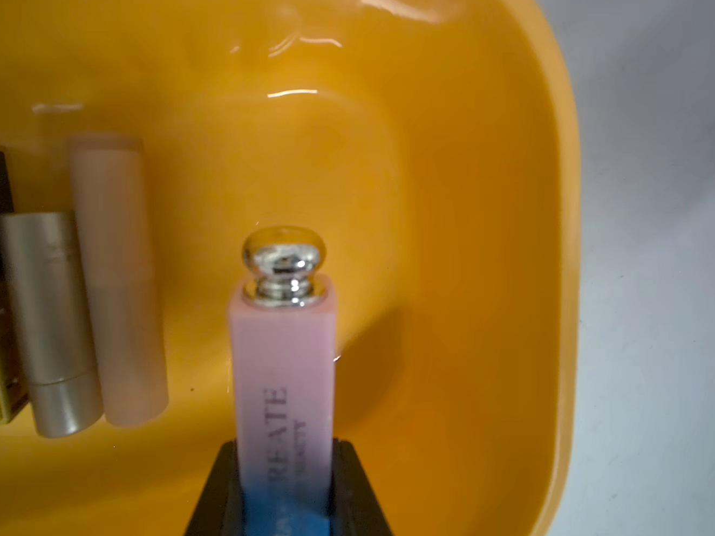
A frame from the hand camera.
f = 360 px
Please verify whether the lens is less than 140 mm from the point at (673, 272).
No.
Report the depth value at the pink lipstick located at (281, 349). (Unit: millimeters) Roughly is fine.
Roughly 65 mm.
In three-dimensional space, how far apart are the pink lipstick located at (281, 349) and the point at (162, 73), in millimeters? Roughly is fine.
Roughly 88 mm.
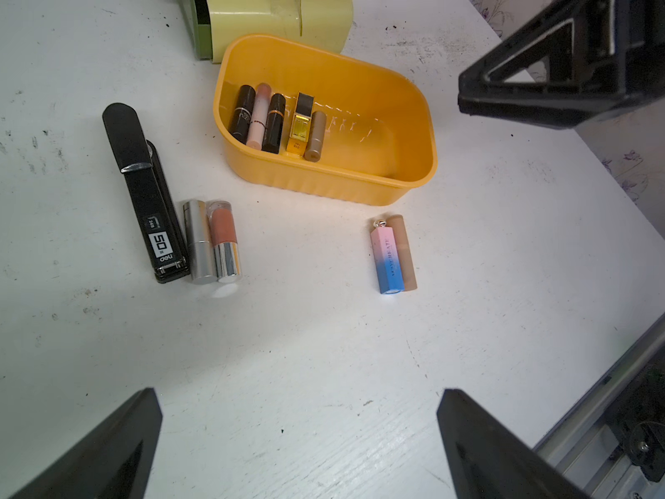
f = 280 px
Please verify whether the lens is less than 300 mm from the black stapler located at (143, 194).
Yes.
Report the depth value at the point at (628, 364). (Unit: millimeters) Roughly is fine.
Roughly 401 mm.
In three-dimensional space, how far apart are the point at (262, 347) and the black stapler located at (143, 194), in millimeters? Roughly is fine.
Roughly 163 mm.
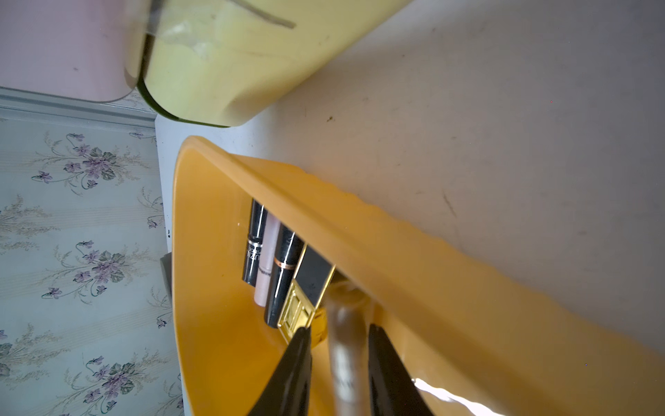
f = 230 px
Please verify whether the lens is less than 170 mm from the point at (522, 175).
Yes.
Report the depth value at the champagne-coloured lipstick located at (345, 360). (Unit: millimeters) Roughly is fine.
Roughly 108 mm.
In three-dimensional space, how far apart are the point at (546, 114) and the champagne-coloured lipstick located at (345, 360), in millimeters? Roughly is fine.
Roughly 116 mm.
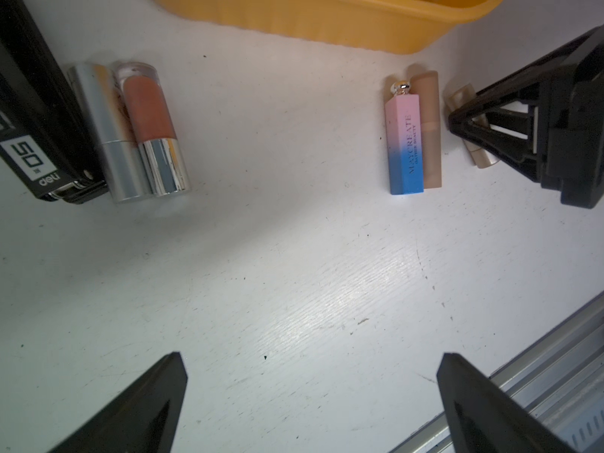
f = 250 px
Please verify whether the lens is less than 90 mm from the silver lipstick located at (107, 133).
No.
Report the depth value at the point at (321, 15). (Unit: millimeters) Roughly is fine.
Roughly 149 mm.
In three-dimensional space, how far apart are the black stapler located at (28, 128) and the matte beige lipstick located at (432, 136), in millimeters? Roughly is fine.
Roughly 243 mm.
